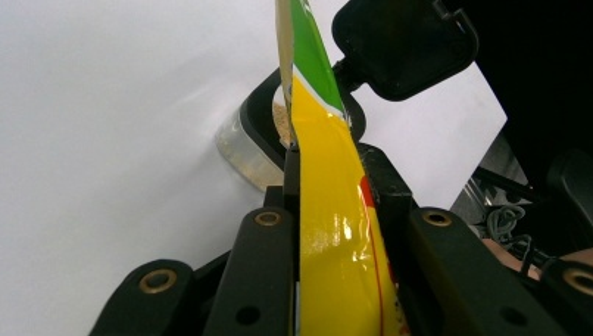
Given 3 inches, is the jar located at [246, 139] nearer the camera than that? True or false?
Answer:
False
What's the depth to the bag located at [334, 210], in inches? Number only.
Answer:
3.0
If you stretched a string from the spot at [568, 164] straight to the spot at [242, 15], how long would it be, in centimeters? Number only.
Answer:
39.8
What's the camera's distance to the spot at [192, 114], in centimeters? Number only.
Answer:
25.4
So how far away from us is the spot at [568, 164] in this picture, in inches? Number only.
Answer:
14.4
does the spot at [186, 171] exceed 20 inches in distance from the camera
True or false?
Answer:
False
